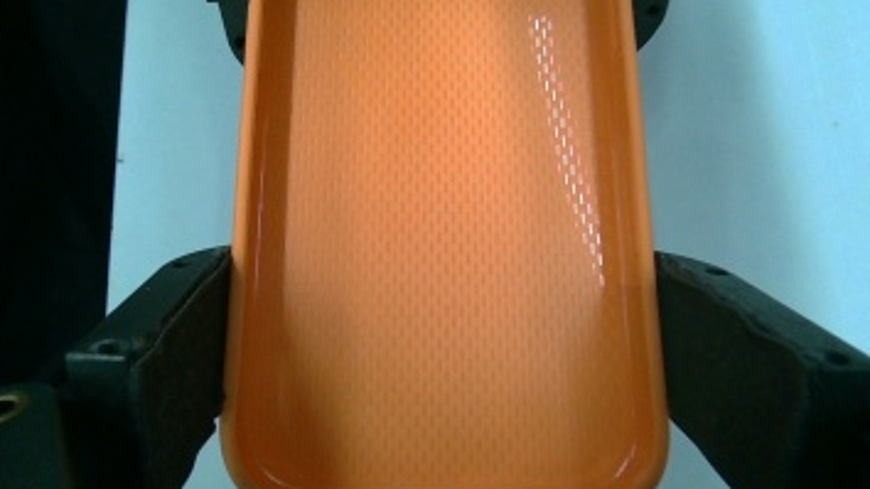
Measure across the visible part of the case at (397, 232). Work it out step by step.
Actual span ≈ 6.9 cm
Endpoints: (234, 232), (650, 232)
Apparent span = 650 - 234 = 416 px
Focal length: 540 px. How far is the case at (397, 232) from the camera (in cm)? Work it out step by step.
Depth = focal length · actual span / apparent span = 540 · 6.9 / 416 = 9.0 cm
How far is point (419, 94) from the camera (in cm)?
10.3
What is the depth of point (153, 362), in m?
0.062
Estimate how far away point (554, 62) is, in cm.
10.4
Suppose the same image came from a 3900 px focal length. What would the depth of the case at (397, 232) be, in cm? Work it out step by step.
Depth = focal length · actual span / apparent span = 3900 · 6.9 / 416 = 64.7 cm
